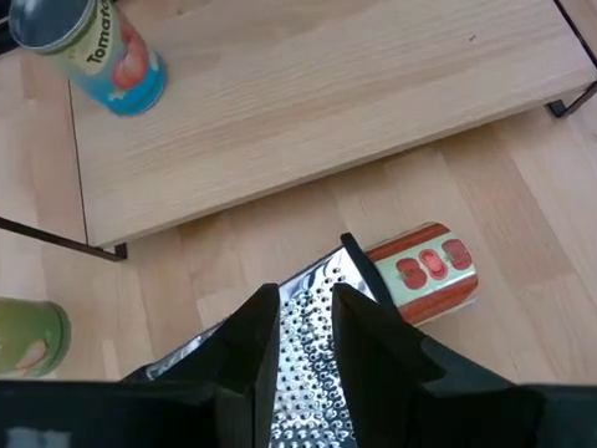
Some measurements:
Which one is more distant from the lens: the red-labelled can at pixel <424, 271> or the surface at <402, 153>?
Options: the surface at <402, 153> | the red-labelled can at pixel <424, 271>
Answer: the surface at <402, 153>
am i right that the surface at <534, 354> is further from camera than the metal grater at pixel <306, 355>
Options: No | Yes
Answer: Yes
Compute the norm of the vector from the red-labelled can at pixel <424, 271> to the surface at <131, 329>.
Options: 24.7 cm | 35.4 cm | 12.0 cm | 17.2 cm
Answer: 24.7 cm
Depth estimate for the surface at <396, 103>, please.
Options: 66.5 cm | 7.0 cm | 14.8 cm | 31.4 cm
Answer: 31.4 cm
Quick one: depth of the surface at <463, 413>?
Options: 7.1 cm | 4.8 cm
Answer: 4.8 cm
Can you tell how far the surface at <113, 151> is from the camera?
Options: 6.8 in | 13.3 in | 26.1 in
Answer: 13.3 in
